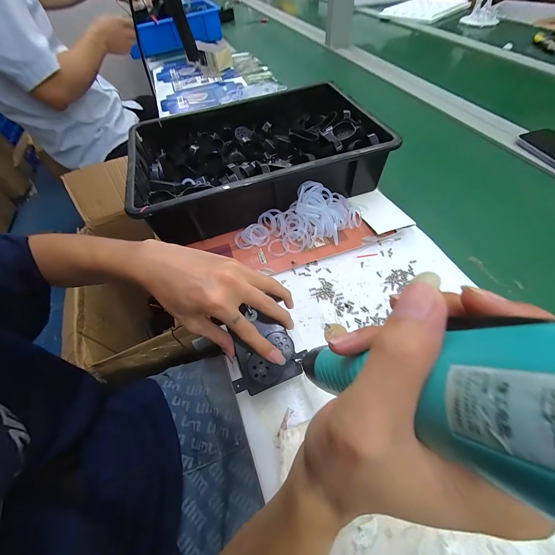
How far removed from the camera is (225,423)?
1.419ft

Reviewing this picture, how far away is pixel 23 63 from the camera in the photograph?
0.560 m

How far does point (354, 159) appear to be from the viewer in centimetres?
35.8

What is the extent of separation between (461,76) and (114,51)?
1.312 m

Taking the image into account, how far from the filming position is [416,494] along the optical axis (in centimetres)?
8.3

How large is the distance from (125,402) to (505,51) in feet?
4.523

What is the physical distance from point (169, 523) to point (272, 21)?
6.182 ft

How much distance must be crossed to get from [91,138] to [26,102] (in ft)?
0.498

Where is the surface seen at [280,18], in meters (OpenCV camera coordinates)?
(0.017, -1.350, 1.283)

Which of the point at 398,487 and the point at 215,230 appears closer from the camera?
the point at 398,487

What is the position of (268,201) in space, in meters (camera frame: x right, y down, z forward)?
(-0.014, -0.119, 0.386)

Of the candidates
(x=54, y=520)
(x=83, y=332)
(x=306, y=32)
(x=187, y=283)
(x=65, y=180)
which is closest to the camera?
(x=187, y=283)

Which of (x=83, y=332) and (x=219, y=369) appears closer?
(x=219, y=369)

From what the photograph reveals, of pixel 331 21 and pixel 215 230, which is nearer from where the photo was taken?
pixel 215 230

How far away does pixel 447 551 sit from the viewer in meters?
0.197

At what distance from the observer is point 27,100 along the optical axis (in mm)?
641

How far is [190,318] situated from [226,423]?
0.298 metres

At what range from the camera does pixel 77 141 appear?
29.98 inches

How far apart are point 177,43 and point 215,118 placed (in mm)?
874

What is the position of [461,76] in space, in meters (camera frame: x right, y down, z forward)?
(0.778, -0.846, 1.039)

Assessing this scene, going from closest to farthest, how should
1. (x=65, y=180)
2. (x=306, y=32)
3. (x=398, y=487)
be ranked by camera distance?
(x=398, y=487) → (x=65, y=180) → (x=306, y=32)

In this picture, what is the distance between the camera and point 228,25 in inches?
48.69

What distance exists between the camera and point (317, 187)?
1.192 ft
